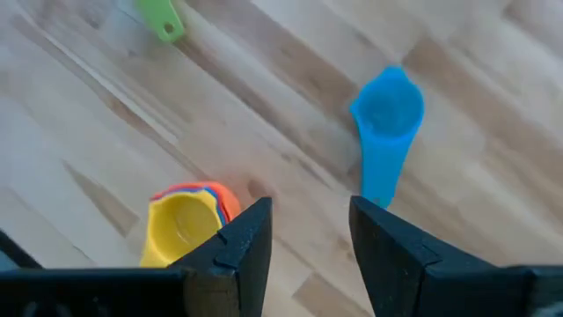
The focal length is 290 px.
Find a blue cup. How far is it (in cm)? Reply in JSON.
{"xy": [388, 106], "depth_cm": 27.7}
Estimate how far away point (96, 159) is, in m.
0.333
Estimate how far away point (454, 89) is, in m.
0.283
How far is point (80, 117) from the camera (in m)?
0.332
